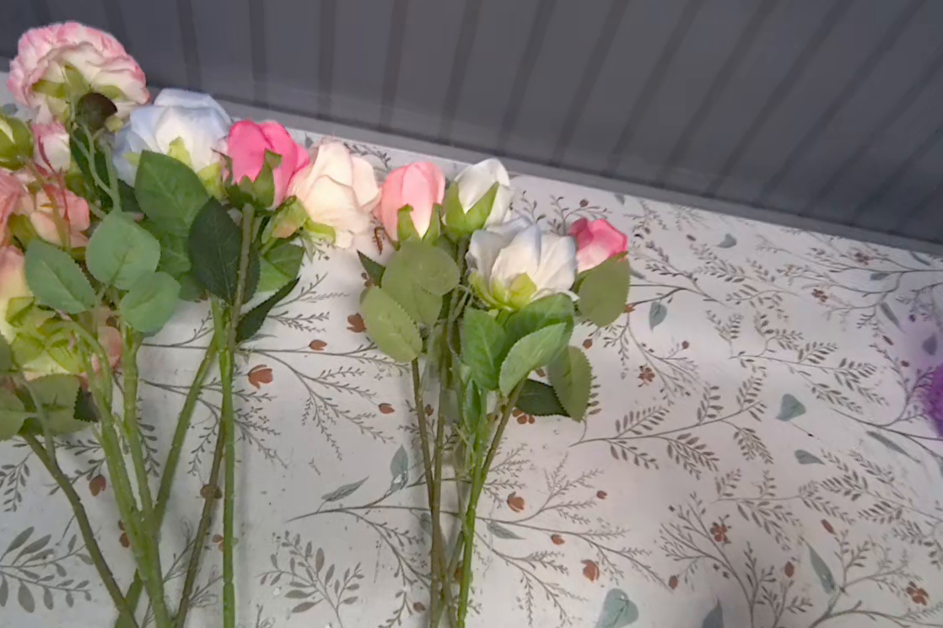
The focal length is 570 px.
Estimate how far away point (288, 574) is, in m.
0.30
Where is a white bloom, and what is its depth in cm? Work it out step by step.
Pixel: (524, 260)
Edge pixels: (471, 278), (575, 244)
Size in pixels = √((575 − 471)² + (278 − 244)²) = 109 px
Real size ≈ 7.2 cm
Distance = focal length × real size / size in pixels = 570 × 7.2 / 109 = 37.7 cm
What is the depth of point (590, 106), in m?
0.52
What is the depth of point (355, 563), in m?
0.31
